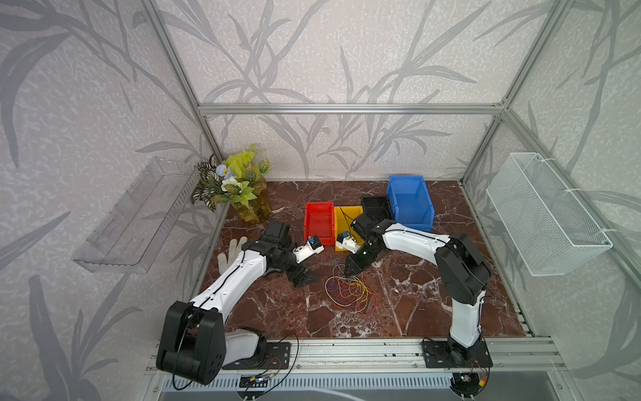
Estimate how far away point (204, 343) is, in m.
0.404
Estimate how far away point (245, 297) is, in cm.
86.7
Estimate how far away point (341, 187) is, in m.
1.208
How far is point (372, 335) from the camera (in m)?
0.787
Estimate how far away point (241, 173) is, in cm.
94.5
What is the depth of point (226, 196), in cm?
91.2
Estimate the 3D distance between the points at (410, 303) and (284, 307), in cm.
43.6
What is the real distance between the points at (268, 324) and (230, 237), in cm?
39.7
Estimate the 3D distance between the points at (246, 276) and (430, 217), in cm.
73.4
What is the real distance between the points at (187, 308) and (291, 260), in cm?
32.7
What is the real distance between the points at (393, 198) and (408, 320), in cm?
45.5
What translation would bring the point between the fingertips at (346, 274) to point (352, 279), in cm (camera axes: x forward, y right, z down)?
-2.0, 1.8, 1.4
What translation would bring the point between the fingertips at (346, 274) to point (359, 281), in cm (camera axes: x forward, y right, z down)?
-1.2, 4.6, 2.2
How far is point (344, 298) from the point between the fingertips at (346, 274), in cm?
8.1
